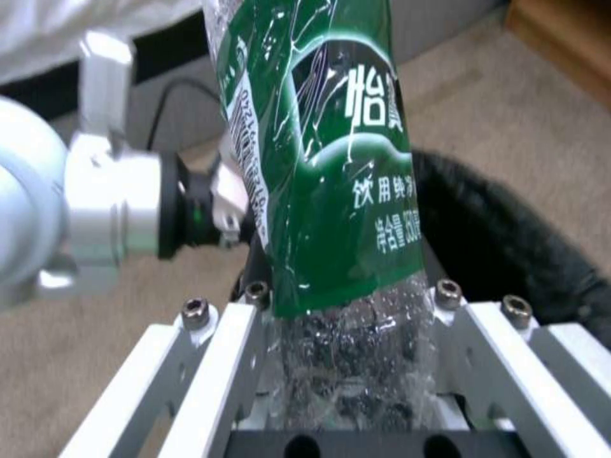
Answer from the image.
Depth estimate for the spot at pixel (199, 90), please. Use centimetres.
72.7
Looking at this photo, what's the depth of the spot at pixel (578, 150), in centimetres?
81.2
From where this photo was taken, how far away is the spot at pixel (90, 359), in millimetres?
609
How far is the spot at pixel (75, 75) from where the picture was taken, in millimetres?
585
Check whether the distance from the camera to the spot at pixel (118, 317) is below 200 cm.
Yes.
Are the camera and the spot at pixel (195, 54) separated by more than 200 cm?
No.
